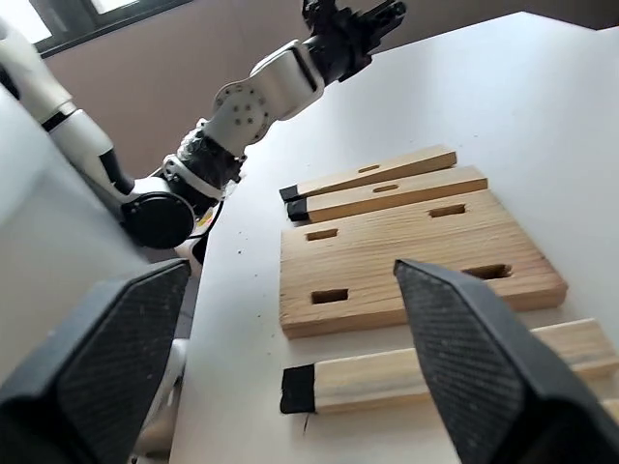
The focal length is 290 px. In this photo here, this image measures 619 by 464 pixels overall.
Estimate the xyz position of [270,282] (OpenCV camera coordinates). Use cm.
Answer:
(-3.5, 3.9, 34.5)

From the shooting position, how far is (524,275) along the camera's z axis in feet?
0.80

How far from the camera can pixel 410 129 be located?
486 millimetres

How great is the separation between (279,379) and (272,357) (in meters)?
0.02

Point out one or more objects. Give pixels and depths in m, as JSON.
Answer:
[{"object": "board", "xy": [416, 251], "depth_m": 0.289}]

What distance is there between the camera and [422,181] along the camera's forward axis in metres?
0.36

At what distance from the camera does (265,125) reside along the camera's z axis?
11.93 inches

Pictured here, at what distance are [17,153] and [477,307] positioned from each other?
0.814ft

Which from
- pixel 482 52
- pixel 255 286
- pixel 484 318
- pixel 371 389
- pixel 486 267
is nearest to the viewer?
pixel 484 318

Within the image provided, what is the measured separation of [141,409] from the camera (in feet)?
0.24

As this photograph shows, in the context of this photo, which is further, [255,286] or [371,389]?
[255,286]

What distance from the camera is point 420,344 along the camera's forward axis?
8.5cm

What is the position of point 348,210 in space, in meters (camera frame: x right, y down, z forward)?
(0.062, -0.051, 0.373)

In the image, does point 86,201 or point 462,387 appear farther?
point 86,201

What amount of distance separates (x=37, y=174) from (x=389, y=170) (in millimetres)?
356

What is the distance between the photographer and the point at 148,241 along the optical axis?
28.8 centimetres

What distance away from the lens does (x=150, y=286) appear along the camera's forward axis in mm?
79

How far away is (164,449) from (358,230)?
10.98 inches
